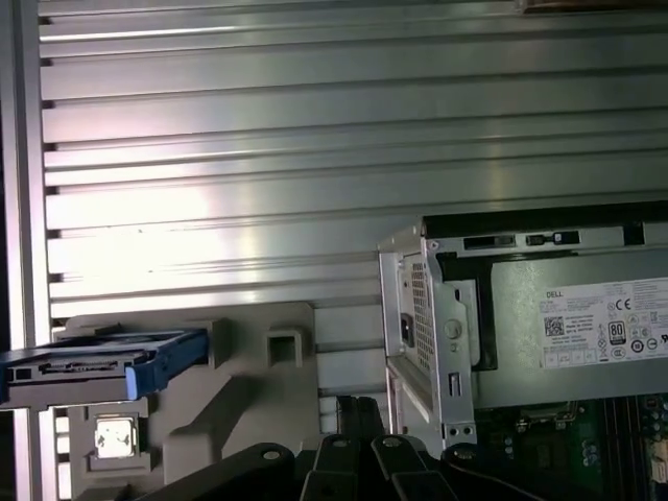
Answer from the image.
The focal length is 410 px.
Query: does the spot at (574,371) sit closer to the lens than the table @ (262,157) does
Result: yes
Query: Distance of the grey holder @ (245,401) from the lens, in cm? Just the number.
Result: 35.5
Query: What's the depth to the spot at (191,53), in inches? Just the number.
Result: 14.9
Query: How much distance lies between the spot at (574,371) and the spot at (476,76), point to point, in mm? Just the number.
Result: 285
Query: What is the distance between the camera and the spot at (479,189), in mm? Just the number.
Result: 381
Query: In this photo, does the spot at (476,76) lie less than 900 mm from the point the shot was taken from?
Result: yes
